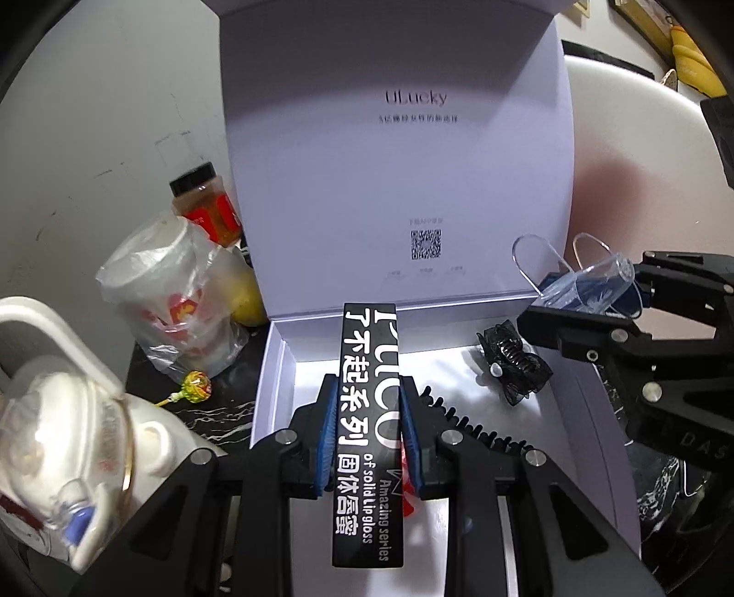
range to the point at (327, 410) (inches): 3.8
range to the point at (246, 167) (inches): 5.5
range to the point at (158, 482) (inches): 3.0
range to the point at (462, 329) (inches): 8.4
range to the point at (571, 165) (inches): 5.3
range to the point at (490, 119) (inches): 4.9
